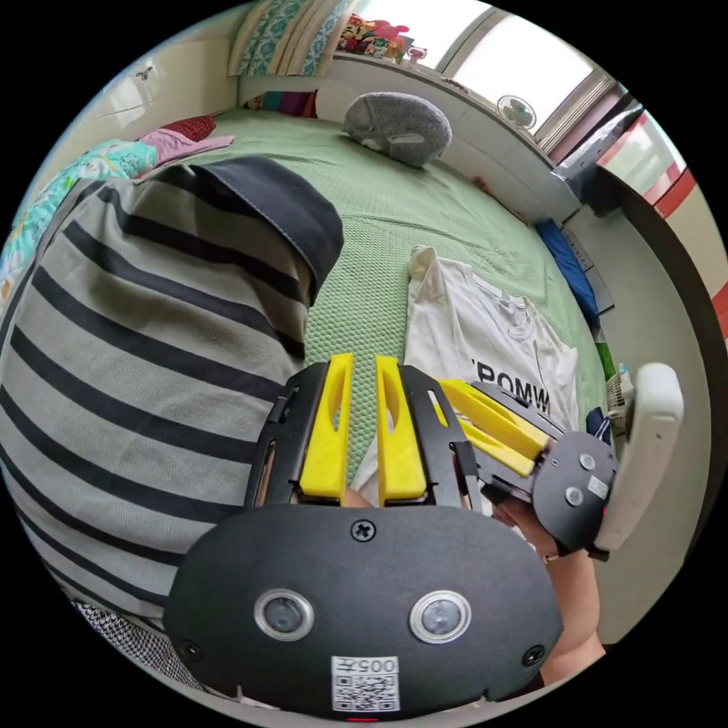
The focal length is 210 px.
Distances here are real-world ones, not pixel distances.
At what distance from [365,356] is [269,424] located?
0.164 metres

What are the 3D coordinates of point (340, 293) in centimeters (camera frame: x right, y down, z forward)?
(-3.4, -9.6, 25.2)

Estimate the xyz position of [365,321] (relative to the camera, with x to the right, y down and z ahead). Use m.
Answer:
(-0.003, -0.060, 0.249)

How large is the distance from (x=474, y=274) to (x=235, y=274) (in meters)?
0.432

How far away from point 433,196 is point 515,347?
52.4cm

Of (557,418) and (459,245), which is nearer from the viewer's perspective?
(557,418)

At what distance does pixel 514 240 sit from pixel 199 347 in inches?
40.19

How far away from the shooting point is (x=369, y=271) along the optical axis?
10.85 inches

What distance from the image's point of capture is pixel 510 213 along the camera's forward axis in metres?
0.861

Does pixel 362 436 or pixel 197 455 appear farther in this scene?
pixel 362 436

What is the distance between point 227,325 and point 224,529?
0.094 m

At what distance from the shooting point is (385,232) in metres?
0.333

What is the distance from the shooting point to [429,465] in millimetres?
69

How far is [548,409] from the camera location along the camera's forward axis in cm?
33.5

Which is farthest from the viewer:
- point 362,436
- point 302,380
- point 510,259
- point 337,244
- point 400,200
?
point 510,259

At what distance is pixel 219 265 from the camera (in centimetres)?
9.5

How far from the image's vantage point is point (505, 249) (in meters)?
0.559

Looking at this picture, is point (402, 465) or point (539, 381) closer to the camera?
point (402, 465)

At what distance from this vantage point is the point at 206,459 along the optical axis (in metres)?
0.082

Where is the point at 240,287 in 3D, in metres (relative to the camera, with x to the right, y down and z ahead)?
(-0.071, -0.047, 0.102)

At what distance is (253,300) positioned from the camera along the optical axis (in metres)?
0.107

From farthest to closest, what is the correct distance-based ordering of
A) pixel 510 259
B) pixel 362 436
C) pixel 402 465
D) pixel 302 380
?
pixel 510 259, pixel 362 436, pixel 302 380, pixel 402 465

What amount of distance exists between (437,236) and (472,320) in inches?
9.08
